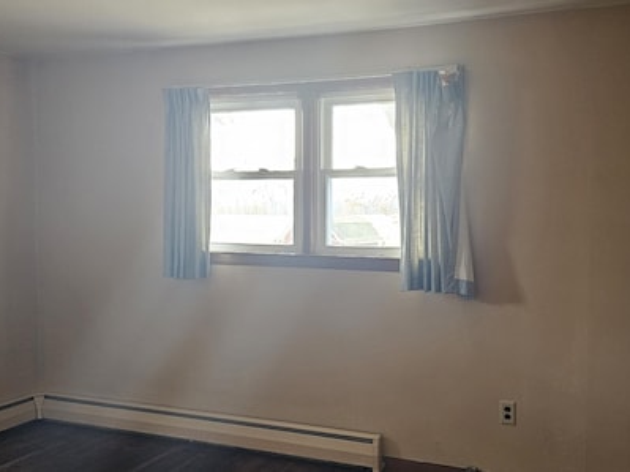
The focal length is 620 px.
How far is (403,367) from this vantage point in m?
3.18

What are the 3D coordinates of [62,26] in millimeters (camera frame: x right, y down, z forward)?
(-1314, -1095, 3291)

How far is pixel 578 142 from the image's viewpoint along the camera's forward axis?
2.79 meters

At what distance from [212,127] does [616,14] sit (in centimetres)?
219

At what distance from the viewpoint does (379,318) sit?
127 inches

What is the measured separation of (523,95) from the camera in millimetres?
2877

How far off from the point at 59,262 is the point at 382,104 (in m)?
2.31

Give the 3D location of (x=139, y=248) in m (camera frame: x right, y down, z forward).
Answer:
(-1.06, 0.08, 3.79)

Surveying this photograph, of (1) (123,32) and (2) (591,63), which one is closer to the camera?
(2) (591,63)

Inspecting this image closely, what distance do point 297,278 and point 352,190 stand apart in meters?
0.57

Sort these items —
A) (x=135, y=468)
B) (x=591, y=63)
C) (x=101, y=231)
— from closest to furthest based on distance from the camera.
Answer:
(x=591, y=63), (x=135, y=468), (x=101, y=231)

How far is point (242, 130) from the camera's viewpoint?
358 cm

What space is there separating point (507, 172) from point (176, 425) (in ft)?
7.74

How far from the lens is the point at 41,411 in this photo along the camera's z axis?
4058 millimetres

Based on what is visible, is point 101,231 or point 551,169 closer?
point 551,169

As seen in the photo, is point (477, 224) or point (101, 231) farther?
point (101, 231)

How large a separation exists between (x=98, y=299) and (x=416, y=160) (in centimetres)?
220

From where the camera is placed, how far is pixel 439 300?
121 inches

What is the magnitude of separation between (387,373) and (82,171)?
2268mm

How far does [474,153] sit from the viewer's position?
2.97 m

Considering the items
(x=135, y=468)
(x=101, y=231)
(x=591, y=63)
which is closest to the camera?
(x=591, y=63)

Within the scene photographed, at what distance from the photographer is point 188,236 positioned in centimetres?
356

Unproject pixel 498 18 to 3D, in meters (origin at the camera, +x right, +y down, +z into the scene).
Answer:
(0.88, -1.04, 2.91)
